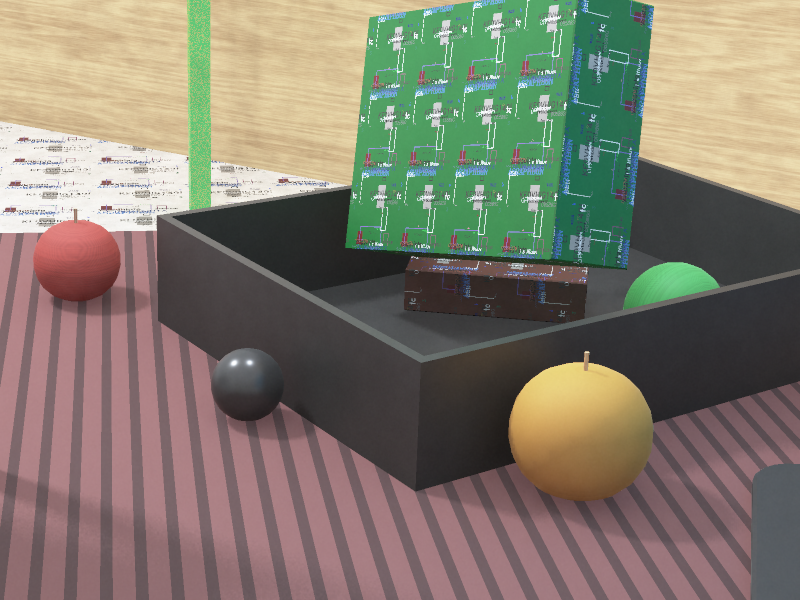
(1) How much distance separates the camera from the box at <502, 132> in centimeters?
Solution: about 98.3 centimetres
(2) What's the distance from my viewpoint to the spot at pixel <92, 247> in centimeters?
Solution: about 110.9 centimetres
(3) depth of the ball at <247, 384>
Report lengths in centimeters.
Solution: about 93.1 centimetres
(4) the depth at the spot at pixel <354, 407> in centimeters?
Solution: about 91.4 centimetres
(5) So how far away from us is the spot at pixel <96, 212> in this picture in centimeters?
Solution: about 414.5 centimetres
